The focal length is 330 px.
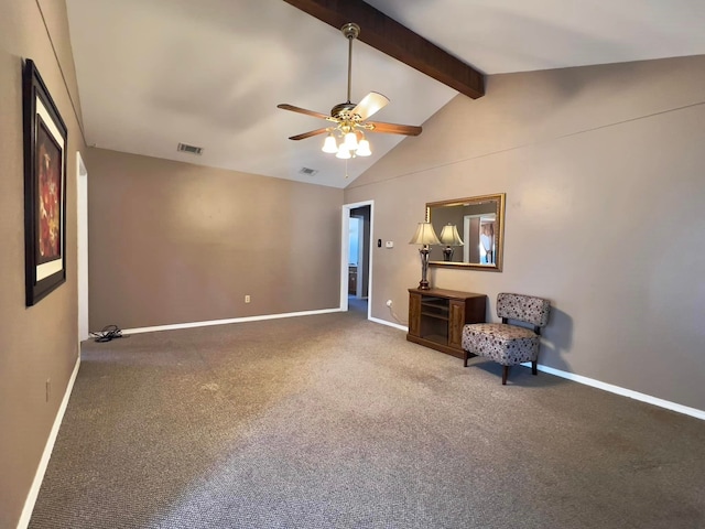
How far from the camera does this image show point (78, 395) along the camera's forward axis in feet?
8.73

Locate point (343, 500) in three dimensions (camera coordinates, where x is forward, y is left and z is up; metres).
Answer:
(1.63, 0.05, -1.17)

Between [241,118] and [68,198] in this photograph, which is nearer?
[68,198]

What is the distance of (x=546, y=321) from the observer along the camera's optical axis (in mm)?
3355

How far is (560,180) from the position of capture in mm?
3354

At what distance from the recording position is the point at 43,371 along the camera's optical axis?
1844mm

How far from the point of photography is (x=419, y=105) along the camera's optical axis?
14.4 feet

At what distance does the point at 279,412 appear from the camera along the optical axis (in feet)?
8.14

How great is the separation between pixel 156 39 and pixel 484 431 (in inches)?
161

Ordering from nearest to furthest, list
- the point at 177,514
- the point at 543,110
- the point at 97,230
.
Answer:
the point at 177,514
the point at 543,110
the point at 97,230

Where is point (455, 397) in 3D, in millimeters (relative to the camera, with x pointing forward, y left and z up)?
(2811, -879, -1133)

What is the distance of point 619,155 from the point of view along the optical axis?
295 cm

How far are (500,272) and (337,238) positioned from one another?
3.36 m

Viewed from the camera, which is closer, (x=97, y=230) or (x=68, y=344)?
(x=68, y=344)

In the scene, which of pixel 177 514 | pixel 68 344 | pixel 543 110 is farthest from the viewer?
pixel 543 110

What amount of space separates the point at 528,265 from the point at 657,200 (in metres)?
1.20

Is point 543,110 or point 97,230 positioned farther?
point 97,230

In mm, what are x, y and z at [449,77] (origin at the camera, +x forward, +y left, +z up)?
(3555, -1052, 2015)

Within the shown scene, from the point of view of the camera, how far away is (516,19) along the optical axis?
2596 mm

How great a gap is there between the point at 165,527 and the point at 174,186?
438 centimetres

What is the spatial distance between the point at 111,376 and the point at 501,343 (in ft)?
12.0

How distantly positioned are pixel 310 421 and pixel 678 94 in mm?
3850

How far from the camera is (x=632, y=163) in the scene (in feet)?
9.43
